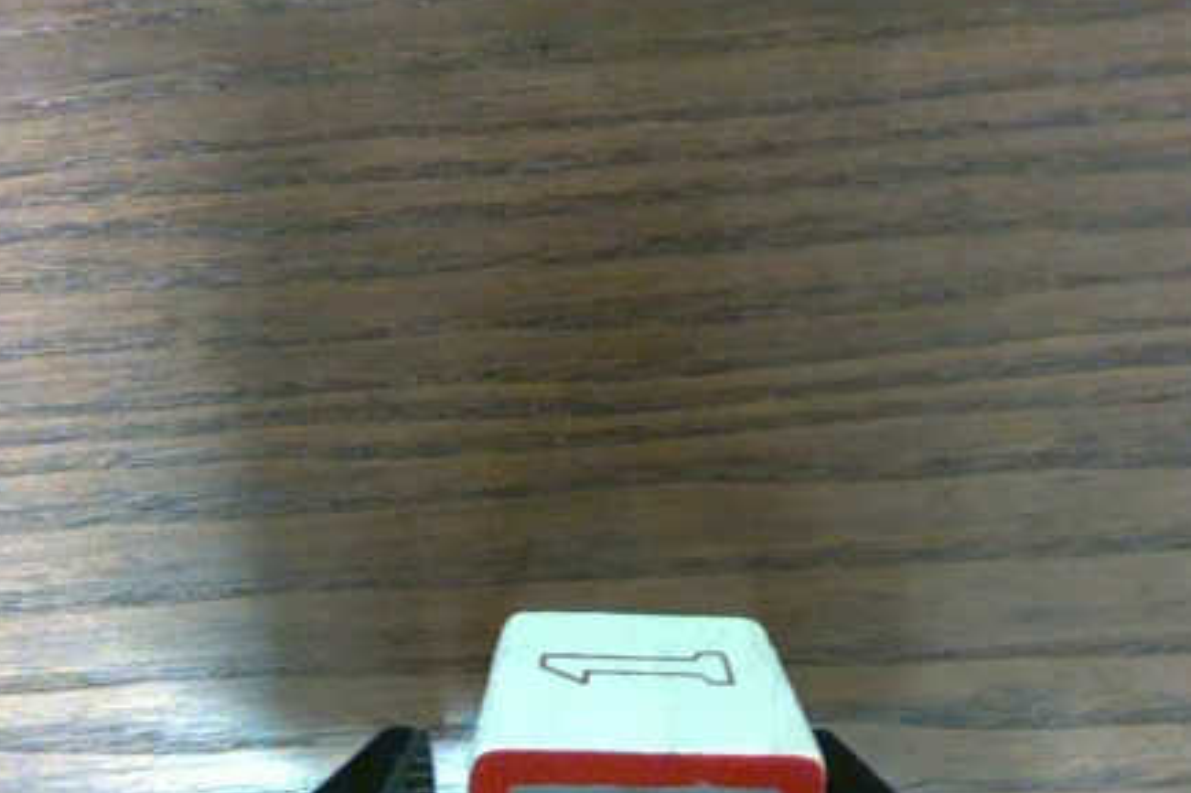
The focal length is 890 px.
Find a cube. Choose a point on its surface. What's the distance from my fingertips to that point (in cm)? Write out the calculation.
Where the fingertips would meet: at (590, 775), depth ≈ 9.5 cm
Cube: at (651, 764), depth ≈ 7.3 cm
Forward = object depth - fingertip depth = 7.3 - 9.5 = -2.2 cm
Right of the fingertips ≈ 0.5 cm
Down from the fingertips ≈ -0.9 cm
Total distance = √(forward² + right² + down²) = √((-2.2)² + 0.5² + (-0.9)²) = 2.4 cm
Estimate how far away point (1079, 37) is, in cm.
9.0
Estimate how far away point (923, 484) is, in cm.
9.9
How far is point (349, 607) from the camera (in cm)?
10.1
